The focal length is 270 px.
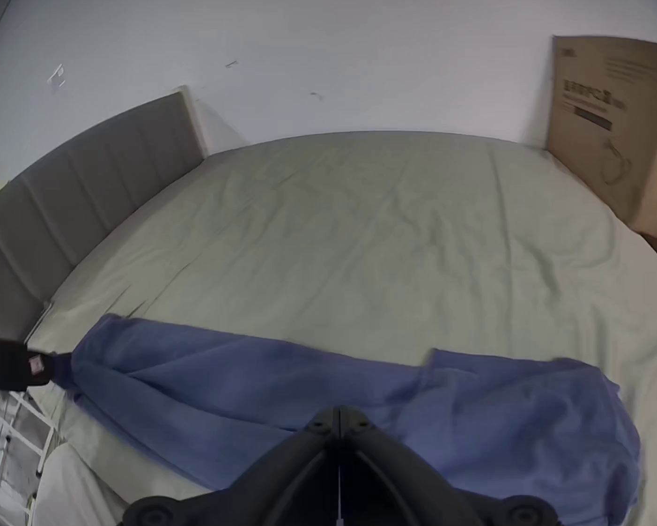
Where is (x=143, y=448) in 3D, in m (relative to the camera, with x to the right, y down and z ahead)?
(-0.184, 0.170, 0.173)

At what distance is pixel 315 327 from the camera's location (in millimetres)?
279

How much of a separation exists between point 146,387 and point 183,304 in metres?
0.140

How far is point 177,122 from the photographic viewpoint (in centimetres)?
94.8

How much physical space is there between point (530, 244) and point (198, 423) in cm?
48.9

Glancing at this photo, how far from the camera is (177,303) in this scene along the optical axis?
0.345m

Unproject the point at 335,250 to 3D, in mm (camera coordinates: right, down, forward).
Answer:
(10, -18, 380)

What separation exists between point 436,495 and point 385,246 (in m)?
0.344

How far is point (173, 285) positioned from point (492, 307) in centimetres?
45.2

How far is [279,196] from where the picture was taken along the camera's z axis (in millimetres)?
560

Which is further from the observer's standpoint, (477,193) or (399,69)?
(399,69)

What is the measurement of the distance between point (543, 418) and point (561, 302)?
0.588 ft

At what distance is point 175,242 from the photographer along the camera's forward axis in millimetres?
495

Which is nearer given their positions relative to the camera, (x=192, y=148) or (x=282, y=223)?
(x=282, y=223)

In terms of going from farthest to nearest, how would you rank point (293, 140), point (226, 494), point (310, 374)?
point (293, 140)
point (310, 374)
point (226, 494)

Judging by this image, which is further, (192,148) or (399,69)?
(192,148)

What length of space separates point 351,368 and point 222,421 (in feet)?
0.417

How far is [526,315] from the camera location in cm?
24.5

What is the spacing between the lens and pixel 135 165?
775mm

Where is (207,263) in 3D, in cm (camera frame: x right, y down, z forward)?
(-19.9, -0.3, 41.0)

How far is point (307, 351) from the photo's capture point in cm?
25.3

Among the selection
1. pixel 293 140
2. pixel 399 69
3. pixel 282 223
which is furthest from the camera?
pixel 293 140

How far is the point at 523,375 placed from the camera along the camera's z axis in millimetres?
188
